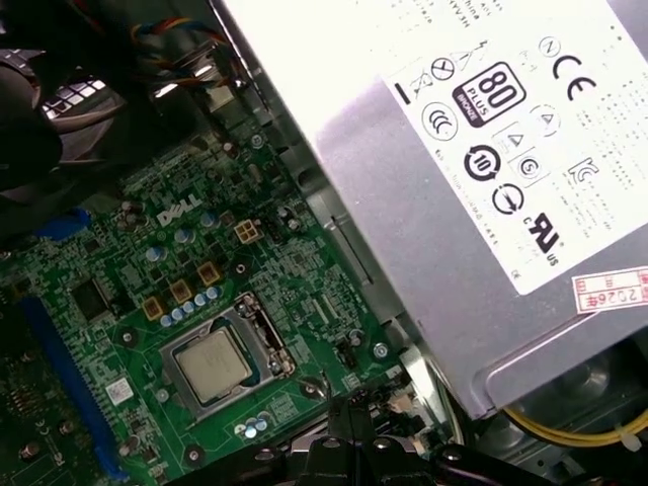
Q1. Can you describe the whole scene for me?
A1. The view looks into an open computer, where a green circuit board marked DELL holds a silver processor in a metal-framed socket. A large grey power supply with a white label full of certification symbols fills the upper right, and a long blue strip runs along the left side of the board. Dark gripper parts reach in from the bottom edge, and yellow wires show at the lower right.

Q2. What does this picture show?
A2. It shows the inside of a Dell computer, with a processor seated on a green motherboard beside a grey metal power supply and a dark gripper at the bottom edge.

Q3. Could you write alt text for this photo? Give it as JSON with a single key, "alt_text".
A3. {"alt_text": "Inside of a computer with a green Dell motherboard, a processor in its socket, and a large grey metal power supply, with a dark gripper at the bottom edge."}

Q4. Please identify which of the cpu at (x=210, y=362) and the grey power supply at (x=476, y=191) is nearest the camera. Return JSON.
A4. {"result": "grey power supply"}

